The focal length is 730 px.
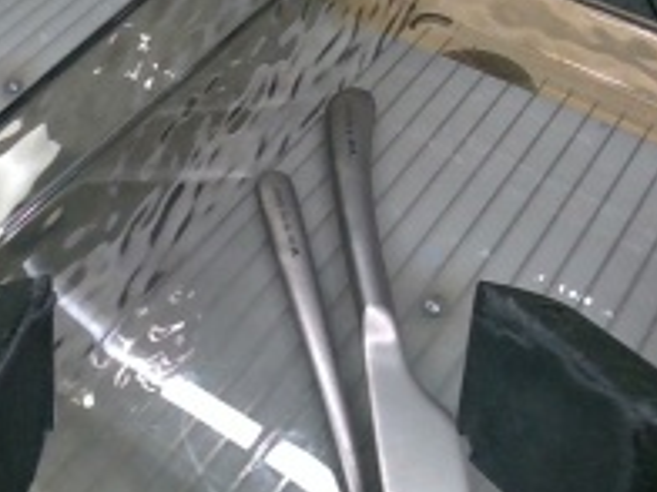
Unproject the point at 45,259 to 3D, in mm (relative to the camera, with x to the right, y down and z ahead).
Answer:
(-69, 3, 169)

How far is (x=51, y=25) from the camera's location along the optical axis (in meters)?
0.297

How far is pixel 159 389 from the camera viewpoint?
8.32 inches

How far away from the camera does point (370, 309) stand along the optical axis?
23.5 cm

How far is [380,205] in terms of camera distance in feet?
0.856

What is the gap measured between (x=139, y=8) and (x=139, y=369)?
105mm

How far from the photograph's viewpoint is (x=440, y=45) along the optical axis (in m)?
0.313

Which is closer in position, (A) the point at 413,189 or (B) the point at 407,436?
(B) the point at 407,436

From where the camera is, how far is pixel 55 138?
0.185m

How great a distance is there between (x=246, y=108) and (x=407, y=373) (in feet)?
0.309

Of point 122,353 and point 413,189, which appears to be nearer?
point 122,353

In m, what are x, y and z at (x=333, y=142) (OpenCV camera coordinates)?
(0.001, -0.037, 0.270)

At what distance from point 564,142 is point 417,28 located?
7.7 cm

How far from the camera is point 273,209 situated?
9.87 inches

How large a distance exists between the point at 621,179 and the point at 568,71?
0.051 m

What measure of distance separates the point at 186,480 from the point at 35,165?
0.096m

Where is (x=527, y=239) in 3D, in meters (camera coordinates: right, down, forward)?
(0.064, -0.002, 0.259)

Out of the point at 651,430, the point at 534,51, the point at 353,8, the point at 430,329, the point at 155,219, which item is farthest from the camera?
the point at 534,51

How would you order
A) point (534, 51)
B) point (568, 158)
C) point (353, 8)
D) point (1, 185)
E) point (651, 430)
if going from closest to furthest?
point (651, 430)
point (1, 185)
point (353, 8)
point (568, 158)
point (534, 51)

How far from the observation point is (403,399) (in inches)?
8.61

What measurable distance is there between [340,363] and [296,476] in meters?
0.038

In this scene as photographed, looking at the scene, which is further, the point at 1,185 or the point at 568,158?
the point at 568,158

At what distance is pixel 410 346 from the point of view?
0.231 m
